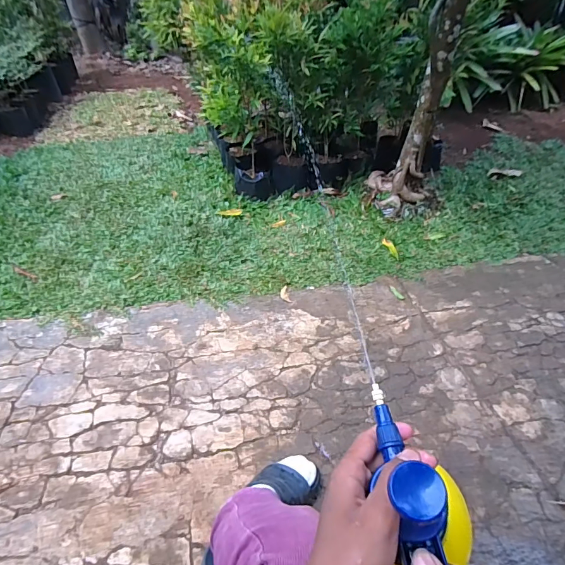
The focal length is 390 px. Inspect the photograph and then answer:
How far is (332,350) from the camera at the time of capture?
43.53 inches

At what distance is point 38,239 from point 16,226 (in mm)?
144

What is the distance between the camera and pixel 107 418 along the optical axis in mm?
941

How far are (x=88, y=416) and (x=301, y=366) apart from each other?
0.548 m

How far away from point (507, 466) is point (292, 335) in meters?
0.604

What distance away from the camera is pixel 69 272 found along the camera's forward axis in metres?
1.348

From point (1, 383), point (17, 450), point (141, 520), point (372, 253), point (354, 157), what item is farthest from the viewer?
point (354, 157)

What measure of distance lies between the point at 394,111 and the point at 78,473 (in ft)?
6.093

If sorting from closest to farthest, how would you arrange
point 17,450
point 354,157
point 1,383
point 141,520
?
point 141,520 → point 17,450 → point 1,383 → point 354,157

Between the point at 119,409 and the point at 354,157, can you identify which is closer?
the point at 119,409

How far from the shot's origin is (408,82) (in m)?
1.692

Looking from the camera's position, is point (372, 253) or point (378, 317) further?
point (372, 253)

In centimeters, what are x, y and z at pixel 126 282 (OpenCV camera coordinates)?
(-53.4, -0.1, 132.0)

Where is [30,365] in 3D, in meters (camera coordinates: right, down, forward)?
(-0.691, 0.228, 1.058)

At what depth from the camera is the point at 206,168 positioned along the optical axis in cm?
195.8

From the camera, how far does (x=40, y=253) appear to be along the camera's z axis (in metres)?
1.423

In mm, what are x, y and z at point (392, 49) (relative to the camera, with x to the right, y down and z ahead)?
(448, -945, 1564)

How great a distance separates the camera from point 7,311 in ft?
3.932

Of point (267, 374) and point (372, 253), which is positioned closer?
point (267, 374)

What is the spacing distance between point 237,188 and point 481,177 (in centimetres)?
123.5

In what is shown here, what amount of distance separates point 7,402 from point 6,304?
389 millimetres

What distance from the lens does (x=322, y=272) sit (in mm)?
1386

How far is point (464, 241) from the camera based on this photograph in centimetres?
151.8
